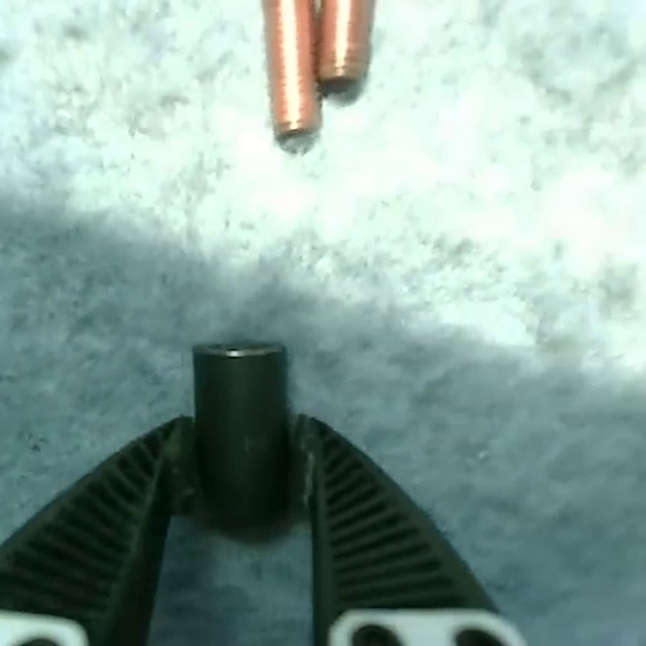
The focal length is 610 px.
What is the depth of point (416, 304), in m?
0.118
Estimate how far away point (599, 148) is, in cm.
11.2
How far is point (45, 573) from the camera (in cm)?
8.3
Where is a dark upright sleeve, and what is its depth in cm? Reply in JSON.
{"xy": [240, 384], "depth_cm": 10.8}
